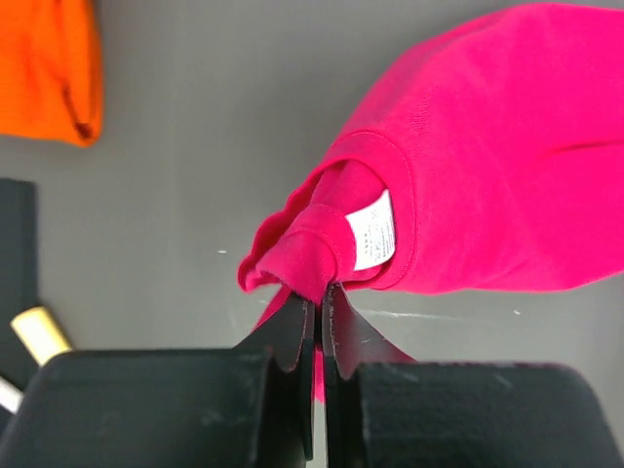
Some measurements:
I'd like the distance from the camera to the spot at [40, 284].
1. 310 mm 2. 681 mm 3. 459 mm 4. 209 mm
1
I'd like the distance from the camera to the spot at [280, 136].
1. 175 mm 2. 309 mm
2
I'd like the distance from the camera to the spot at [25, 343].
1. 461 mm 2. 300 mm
2
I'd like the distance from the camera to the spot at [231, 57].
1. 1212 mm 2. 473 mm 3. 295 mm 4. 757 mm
3
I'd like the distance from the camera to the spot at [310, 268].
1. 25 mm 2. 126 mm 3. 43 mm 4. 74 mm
2
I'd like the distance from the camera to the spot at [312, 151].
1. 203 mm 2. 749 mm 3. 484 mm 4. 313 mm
4
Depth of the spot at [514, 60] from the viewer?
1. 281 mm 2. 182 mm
1
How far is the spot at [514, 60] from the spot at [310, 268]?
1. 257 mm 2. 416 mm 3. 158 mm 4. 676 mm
1
